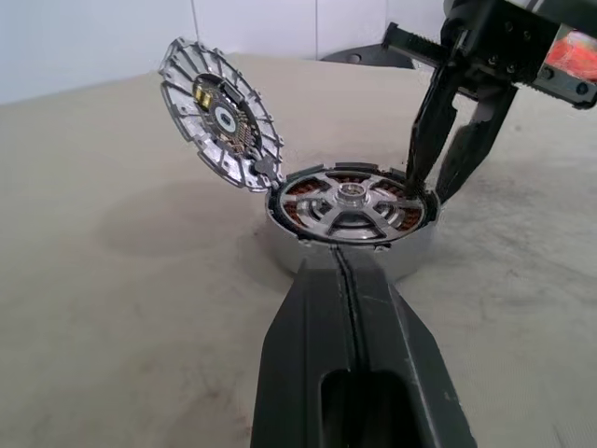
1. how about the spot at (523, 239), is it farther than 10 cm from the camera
Yes
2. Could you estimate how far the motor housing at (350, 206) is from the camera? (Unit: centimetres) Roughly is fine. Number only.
19
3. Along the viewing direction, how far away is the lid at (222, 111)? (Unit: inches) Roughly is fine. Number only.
7
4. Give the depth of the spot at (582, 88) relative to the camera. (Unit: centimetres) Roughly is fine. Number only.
18
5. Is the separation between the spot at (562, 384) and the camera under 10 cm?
No
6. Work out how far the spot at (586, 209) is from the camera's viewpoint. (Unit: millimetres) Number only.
224
